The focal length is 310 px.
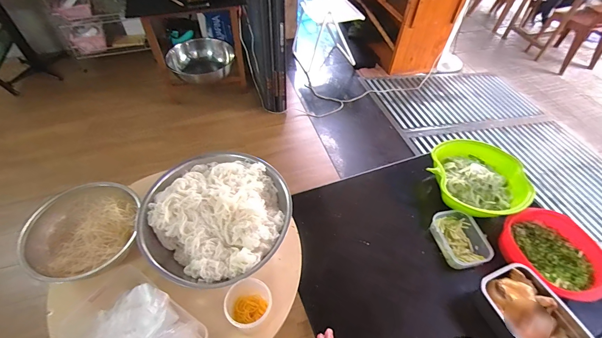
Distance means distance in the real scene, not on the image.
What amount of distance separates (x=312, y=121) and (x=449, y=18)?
116.6 cm

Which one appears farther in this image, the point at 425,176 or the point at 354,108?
the point at 354,108

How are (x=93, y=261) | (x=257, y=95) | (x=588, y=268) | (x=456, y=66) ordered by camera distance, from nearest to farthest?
(x=93, y=261)
(x=588, y=268)
(x=257, y=95)
(x=456, y=66)

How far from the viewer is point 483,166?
2.922 feet

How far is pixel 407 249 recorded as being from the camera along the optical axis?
833 mm

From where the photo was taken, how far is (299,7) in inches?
92.08

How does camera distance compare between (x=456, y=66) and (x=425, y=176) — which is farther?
(x=456, y=66)

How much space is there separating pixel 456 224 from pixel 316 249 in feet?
1.294

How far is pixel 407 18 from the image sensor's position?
208.7 cm

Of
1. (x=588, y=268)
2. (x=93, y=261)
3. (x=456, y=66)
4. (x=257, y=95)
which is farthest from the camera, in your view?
(x=456, y=66)

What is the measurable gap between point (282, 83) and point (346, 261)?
54.82 inches

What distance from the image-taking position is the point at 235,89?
6.625ft

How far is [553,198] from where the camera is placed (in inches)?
72.26

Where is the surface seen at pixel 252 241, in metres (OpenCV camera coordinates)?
(-0.108, 0.162, 0.682)

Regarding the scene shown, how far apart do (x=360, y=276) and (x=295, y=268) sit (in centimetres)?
17.8

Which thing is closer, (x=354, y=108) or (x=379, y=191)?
(x=379, y=191)

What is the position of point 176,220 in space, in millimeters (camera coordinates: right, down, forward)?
(-293, 120, 718)

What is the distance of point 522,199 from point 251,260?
0.758 meters

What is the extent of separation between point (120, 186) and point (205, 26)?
1.848 meters

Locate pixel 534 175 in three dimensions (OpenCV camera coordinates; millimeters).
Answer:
(1465, 44, 1917)

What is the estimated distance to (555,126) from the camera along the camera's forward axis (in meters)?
2.282

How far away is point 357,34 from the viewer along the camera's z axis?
8.733 feet

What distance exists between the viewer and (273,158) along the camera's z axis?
178.0 cm
